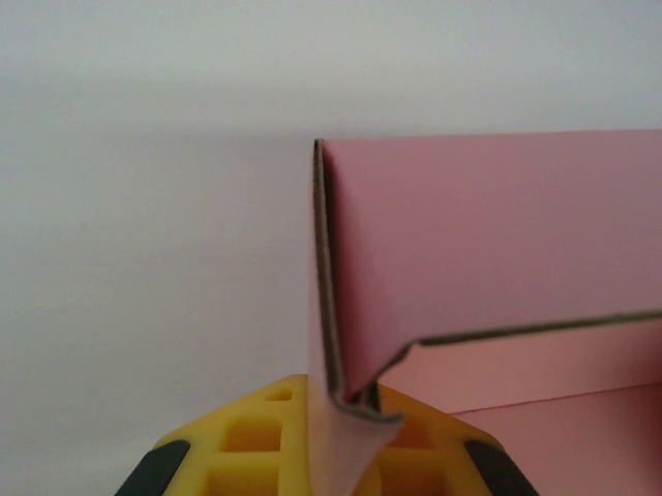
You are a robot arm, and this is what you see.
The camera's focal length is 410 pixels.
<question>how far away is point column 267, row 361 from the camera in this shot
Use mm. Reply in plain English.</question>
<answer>Looking through the camera, point column 267, row 361 is about 188 millimetres away.</answer>
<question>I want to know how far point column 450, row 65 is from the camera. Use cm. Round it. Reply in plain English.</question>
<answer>The distance from the camera to point column 450, row 65 is 29 centimetres.</answer>
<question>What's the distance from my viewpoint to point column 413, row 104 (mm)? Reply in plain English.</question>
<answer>The distance from the camera to point column 413, row 104 is 265 millimetres.</answer>
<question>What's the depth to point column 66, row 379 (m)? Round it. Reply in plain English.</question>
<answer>In this image, the depth of point column 66, row 379 is roughly 0.17 metres.</answer>
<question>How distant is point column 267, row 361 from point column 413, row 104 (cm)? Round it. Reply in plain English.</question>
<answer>The real-world distance between point column 413, row 104 and point column 267, row 361 is approximately 19 centimetres.</answer>
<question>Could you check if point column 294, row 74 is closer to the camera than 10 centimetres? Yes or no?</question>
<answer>No.</answer>
